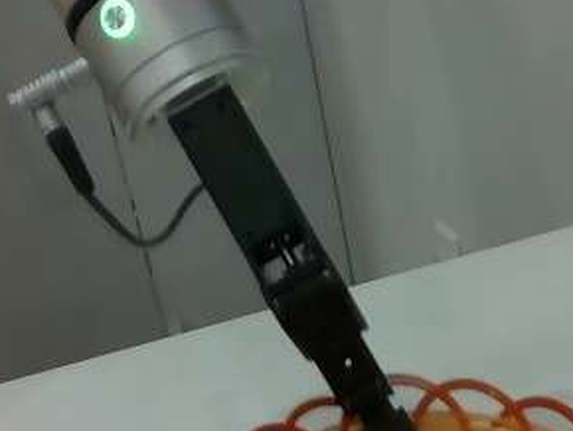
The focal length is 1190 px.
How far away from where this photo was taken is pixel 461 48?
136.7 centimetres

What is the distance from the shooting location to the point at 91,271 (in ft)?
6.77

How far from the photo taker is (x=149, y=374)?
740 mm

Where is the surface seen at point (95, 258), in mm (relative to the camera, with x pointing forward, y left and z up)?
(2056, 322, -73)

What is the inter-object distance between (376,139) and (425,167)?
7.57 inches

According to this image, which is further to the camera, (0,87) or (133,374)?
(0,87)

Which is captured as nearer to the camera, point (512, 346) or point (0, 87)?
point (512, 346)

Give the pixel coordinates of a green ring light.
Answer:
(123, 18)

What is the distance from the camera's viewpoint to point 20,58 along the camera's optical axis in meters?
1.90

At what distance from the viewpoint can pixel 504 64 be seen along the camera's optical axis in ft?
4.15

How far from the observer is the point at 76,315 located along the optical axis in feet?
6.86

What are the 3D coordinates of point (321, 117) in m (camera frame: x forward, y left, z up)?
(2.024, -0.058, 0.164)

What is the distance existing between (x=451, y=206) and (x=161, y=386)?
0.87m

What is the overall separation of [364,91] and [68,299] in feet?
2.18

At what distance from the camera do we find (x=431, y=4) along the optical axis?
1.42m

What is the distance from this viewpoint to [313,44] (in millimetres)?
1972

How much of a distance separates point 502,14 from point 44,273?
42.08 inches
